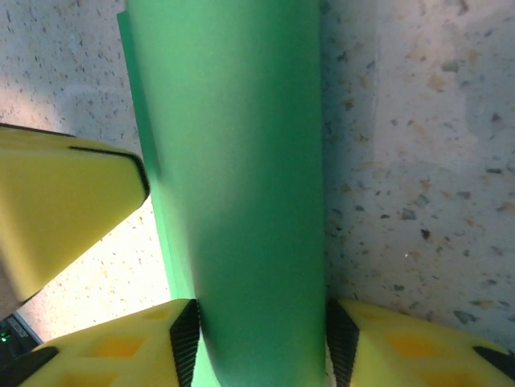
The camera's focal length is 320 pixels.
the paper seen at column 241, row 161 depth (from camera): 6.7 centimetres
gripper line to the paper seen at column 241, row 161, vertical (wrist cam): 4.9 centimetres up
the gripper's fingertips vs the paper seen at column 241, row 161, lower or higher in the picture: lower
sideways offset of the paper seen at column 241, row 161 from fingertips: 0.5 centimetres to the left
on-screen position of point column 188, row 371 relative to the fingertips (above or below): below
